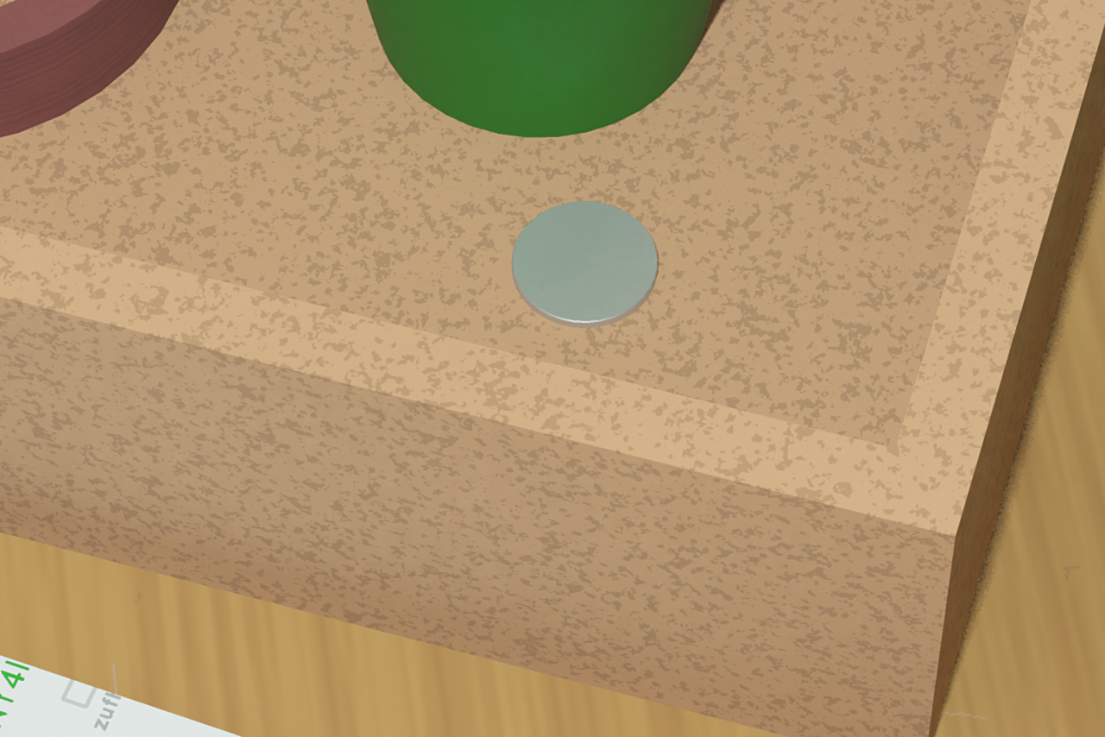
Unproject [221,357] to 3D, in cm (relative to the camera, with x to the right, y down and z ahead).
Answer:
(-5.0, -0.2, 71.3)

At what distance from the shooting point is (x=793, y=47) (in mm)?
832

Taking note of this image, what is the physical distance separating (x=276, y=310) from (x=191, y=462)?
39mm

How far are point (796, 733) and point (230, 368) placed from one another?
0.115m

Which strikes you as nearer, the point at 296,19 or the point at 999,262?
the point at 999,262

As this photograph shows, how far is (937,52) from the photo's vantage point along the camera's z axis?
2.726 feet

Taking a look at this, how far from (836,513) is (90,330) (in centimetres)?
11.8

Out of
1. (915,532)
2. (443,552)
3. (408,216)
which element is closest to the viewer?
(915,532)

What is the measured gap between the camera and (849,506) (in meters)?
0.697

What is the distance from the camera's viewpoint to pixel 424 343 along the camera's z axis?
71.3 cm

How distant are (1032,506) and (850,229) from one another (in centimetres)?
6.1

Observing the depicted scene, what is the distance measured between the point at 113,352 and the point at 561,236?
0.368 ft

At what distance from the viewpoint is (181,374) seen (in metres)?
0.721

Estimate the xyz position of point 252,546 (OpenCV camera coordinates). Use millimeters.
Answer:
(-49, 29, 761)

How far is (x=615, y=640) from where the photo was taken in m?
0.751

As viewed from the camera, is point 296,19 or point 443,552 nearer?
point 443,552

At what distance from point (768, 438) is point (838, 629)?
40 millimetres

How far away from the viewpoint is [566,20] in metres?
0.782

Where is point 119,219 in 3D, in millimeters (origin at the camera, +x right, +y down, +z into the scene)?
(-75, -26, 812)

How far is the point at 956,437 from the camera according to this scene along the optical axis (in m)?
0.703

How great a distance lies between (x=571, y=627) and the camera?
2.467ft

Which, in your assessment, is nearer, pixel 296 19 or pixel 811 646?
pixel 811 646

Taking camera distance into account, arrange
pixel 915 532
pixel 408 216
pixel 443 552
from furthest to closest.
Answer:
pixel 408 216
pixel 443 552
pixel 915 532
